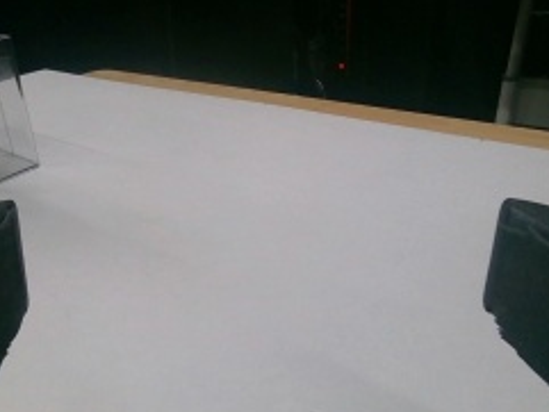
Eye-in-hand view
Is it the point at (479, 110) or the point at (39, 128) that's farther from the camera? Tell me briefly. The point at (479, 110) is further.
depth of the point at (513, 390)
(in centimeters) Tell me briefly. Roughly 18.6 centimetres.
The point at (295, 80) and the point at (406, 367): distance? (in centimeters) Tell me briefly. Around 159.6 centimetres.
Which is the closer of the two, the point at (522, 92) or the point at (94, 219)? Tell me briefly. That's the point at (94, 219).
